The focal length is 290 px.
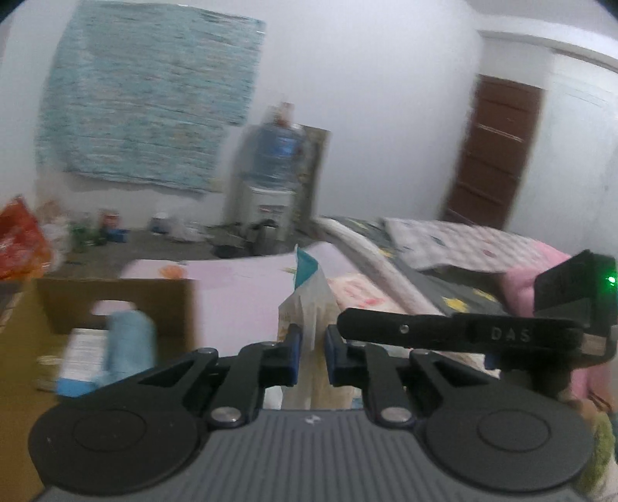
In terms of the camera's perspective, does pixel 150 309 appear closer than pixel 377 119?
Yes

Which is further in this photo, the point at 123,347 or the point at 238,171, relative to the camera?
the point at 238,171

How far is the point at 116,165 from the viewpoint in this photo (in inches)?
56.32

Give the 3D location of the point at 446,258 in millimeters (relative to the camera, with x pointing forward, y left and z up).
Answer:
(769, -388, 14)

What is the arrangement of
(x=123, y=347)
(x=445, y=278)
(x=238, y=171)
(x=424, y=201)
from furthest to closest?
(x=424, y=201)
(x=238, y=171)
(x=445, y=278)
(x=123, y=347)

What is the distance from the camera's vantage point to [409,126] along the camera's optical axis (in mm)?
2145

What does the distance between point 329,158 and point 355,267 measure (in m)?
1.485

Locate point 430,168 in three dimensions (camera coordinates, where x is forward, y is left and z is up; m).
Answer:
(2.458, -1.118, 0.895)

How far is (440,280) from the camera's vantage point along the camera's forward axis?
2.415 feet

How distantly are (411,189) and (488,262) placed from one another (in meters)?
1.857

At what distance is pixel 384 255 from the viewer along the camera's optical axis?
73.3 centimetres

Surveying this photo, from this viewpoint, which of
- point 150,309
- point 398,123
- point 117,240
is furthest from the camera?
point 398,123

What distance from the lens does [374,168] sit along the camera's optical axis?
2204mm

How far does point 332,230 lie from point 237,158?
1.214m

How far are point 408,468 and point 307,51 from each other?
2.123m

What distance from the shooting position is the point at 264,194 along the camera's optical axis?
1.695m

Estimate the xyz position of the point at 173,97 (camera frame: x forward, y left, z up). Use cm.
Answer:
(140.9, 85.0, 102.2)

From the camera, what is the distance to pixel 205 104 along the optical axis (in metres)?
1.520

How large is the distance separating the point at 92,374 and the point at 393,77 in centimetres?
246.2

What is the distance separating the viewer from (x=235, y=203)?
1.894 metres

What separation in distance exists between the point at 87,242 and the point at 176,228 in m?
0.598

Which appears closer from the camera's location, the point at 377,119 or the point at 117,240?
the point at 117,240

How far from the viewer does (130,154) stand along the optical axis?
1445mm
